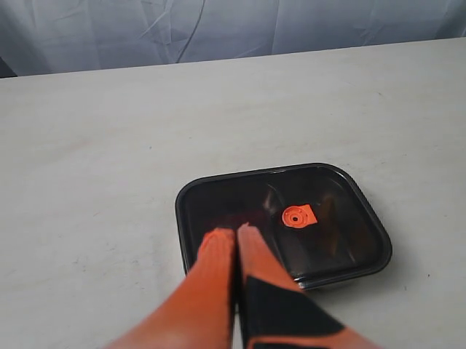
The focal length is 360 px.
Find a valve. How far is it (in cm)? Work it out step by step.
Position in the image: (298, 216)
Edges: (282, 218), (313, 215)
Size in pixels = sqrt((313 - 282)^2 + (218 - 215)^2) = 31 px
Physical size: about 3.6 cm
Distance from the camera = focal length * physical size / size in pixels = 360 * 3.6 / 31 = 41.8 cm
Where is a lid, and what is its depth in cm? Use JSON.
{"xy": [342, 218], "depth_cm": 44.9}
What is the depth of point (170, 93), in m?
0.649
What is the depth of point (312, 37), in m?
0.877
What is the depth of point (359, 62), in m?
0.784
